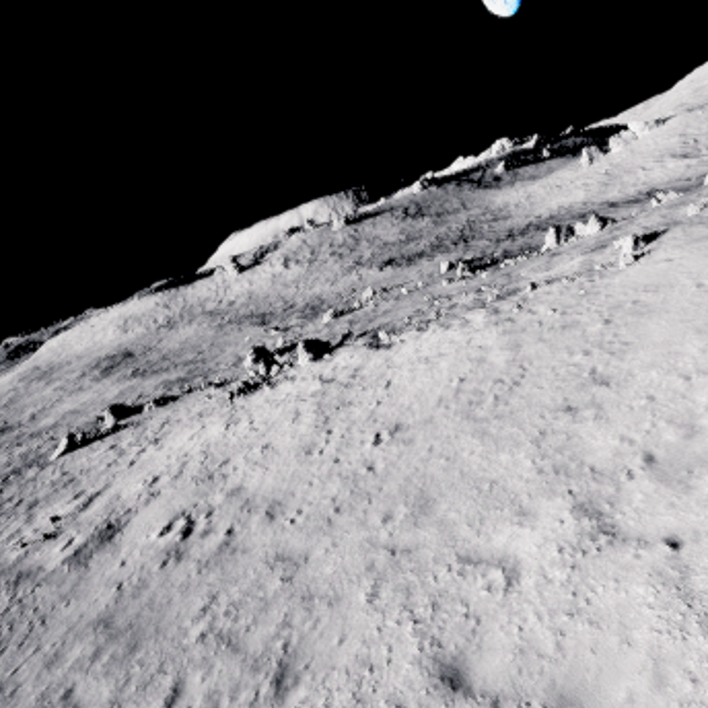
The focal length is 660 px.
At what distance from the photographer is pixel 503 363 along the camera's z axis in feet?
53.9

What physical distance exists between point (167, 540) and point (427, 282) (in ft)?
141

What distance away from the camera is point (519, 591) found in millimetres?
8263

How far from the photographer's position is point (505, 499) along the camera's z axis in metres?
10.5

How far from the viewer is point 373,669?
26.4ft

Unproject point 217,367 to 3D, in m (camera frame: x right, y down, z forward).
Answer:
(-11.38, 1.34, 53.89)

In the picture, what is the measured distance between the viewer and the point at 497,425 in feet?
43.3

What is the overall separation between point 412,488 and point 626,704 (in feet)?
21.6

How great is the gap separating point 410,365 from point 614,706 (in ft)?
49.2

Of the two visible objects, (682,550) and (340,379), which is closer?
(682,550)

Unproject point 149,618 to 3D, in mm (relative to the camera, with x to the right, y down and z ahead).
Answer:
(-3926, 5086, 12043)

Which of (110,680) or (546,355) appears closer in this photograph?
(110,680)

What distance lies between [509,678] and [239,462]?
13.5m

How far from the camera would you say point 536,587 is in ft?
26.9

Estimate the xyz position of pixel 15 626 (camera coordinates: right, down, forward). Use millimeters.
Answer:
(-7770, 6283, 14298)

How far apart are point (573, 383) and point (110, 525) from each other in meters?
13.7

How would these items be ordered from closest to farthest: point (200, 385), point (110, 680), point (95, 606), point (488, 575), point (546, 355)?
point (488, 575)
point (110, 680)
point (95, 606)
point (546, 355)
point (200, 385)

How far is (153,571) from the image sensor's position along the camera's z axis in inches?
558

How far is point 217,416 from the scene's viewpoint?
95.2ft

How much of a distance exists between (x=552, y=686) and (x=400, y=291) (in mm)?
51356

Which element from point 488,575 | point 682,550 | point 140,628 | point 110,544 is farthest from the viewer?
point 110,544

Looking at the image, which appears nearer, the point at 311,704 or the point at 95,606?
the point at 311,704

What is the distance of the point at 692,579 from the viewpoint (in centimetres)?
713
